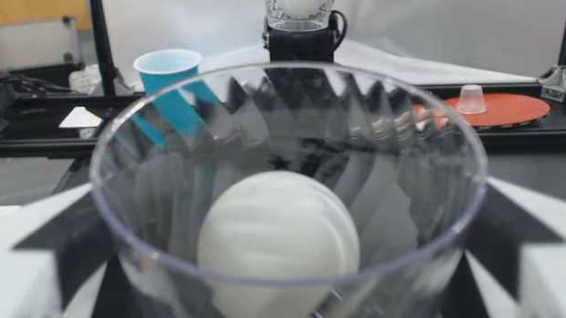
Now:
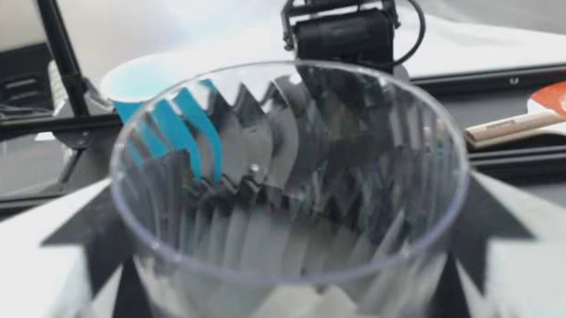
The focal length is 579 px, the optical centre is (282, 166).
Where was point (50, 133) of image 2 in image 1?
[83, 107]
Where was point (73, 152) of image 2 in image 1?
[101, 120]
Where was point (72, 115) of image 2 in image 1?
[102, 94]
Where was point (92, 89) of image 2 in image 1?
[119, 76]
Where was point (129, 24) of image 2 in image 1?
[146, 38]
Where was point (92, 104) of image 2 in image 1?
[119, 87]
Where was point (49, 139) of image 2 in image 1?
[83, 110]
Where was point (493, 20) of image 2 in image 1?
[424, 55]
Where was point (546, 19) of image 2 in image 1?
[461, 56]
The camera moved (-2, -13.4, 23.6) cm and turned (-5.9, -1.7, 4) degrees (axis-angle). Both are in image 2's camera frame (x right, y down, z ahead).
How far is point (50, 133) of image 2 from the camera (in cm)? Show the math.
Match in image 1: (83, 107)
Lens distortion: small
Without the rotation = (83, 107) rotated by (5.9, 1.7, -4) degrees = (94, 60)
Parallax in y = 60 - 133 = -73 px
Pixels from centre = 60 - 166 = -106 px
Depth = (focal length * move down - pixels from centre * move ahead) / parallax = (579 * (-13.4) - (-106) * 23.6) / (-73) = (-7758.6 - (-2501.6)) / (-73) = -5257 / (-73) = 72.0 cm
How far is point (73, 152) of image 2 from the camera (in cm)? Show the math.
Match in image 1: (101, 120)
Lens distortion: small
Without the rotation = (101, 120) rotated by (5.9, 1.7, -4) degrees = (113, 72)
Parallax in y = 72 - 152 = -80 px
Pixels from centre = 72 - 166 = -94 px
Depth = (focal length * move down - pixels from centre * move ahead) / parallax = (579 * (-13.4) - (-94) * 23.6) / (-80) = (-7758.6 - (-2218.4)) / (-80) = -5540.2 / (-80) = 69.3 cm
